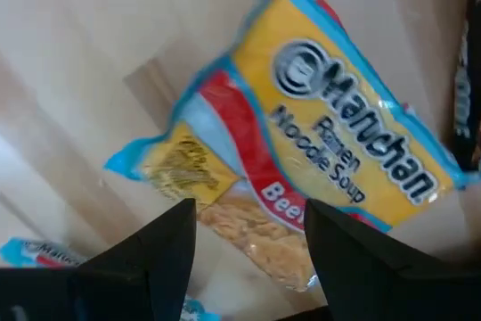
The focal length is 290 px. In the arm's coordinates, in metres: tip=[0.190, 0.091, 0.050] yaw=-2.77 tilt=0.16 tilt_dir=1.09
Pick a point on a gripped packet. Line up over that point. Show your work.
Gripped packet: pixel (294, 130)
Spot straight below the gripper: (255, 179)
Error right in the picture ≈ 0.015 m
Error up in the picture ≈ 0.022 m
Picture right, in the arm's axes = (cos(yaw), sin(yaw)) = (cos(-2.77), sin(-2.77)) = (-0.932, -0.363)
Picture up, in the arm's axes = (-sin(yaw), cos(yaw)) = (0.363, -0.932)
Move = error right × picture right + error up × picture up = 0.015 × (-0.932, -0.363) + 0.022 × (0.363, -0.932) = (-0.006, -0.026) m
Target = tip + move = (0.190, 0.091) + (-0.006, -0.026) = (0.184, 0.065) m
Length of the move = √((-0.006)² + (-0.026)²) = 0.027 m
Lined up already (within 0.02 m)? 0.027 ≥ 0.02, so no
